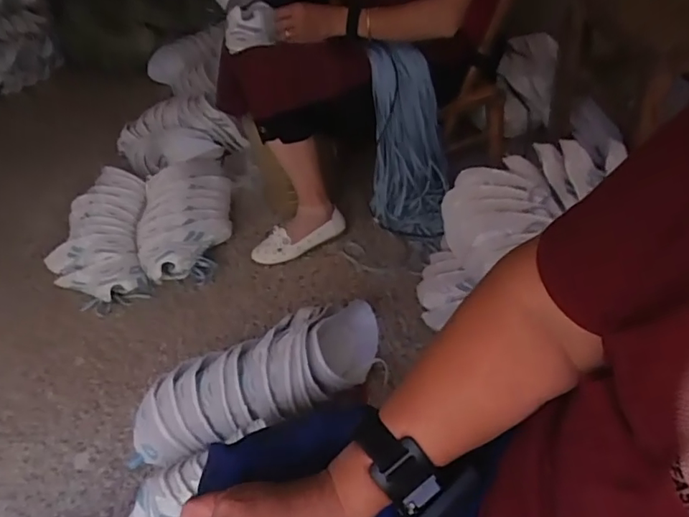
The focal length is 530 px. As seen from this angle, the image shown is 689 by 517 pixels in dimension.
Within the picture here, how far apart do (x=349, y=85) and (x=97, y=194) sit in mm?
704

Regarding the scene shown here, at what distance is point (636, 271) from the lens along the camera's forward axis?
0.842 ft

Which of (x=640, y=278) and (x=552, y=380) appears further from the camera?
(x=552, y=380)

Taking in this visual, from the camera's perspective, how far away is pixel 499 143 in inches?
50.93

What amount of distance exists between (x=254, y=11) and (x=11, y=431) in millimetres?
980

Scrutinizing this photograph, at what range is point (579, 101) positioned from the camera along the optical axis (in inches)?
46.04

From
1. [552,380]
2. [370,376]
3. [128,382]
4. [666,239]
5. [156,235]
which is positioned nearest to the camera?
[666,239]

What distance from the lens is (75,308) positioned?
4.079ft

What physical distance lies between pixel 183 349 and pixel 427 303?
0.532 m

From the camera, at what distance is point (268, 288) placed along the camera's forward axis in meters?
1.202

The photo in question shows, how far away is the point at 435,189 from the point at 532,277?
3.069ft

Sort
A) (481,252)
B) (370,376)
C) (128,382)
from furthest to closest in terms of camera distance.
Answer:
(128,382) → (370,376) → (481,252)

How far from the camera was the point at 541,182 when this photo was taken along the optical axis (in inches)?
35.14

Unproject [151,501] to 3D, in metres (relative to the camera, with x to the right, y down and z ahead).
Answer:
(-0.273, 0.344, 0.746)

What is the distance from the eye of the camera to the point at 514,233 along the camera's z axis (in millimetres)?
811

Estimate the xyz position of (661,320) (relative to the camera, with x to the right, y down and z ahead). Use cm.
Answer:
(14.4, 2.8, 23.9)

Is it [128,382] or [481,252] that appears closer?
[481,252]

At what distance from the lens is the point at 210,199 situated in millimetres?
1344

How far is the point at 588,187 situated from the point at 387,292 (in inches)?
17.44

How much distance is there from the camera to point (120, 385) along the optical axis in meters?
1.076

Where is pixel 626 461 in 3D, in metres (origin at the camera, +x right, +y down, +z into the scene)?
(0.139, 0.100, 0.260)

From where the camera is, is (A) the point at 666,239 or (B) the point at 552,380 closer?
(A) the point at 666,239

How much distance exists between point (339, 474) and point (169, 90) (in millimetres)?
2085
